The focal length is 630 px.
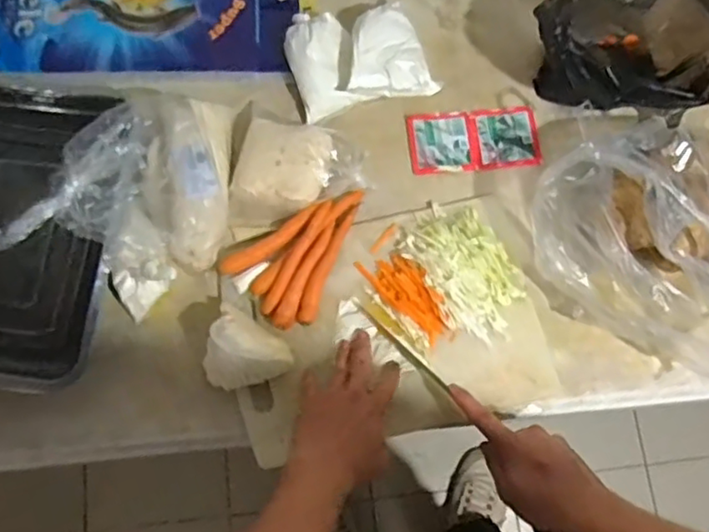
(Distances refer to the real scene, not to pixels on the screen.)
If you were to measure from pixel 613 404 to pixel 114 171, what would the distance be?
0.58 metres

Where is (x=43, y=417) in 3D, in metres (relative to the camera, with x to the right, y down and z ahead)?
(-0.338, 0.164, 0.696)

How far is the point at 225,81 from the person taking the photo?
77.0 cm

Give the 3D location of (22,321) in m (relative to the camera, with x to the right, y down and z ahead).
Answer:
(-0.358, 0.060, 0.691)

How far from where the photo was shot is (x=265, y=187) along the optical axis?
27.61 inches

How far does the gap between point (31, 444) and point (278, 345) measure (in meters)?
0.30

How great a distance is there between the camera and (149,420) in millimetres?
687

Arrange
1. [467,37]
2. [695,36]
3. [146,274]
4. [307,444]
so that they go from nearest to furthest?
[307,444] < [146,274] < [695,36] < [467,37]

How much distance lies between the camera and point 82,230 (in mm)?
636

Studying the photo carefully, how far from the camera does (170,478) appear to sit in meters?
1.37

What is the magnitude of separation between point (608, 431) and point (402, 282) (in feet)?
2.81

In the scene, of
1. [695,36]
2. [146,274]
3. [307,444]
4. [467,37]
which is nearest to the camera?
[307,444]

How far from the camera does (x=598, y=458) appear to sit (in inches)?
51.50

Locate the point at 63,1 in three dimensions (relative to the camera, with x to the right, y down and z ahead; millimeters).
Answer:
(-353, -321, 781)

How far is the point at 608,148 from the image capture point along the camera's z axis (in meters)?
0.68

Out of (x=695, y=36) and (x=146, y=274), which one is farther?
(x=695, y=36)

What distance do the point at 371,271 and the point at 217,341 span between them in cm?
19.0

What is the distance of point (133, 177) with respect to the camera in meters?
0.69

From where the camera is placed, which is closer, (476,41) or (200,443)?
(200,443)

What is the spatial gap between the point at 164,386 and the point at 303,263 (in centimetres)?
20.1

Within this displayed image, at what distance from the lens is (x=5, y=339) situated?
68.2cm

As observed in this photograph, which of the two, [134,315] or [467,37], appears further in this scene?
[467,37]

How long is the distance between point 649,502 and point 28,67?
1.35 m
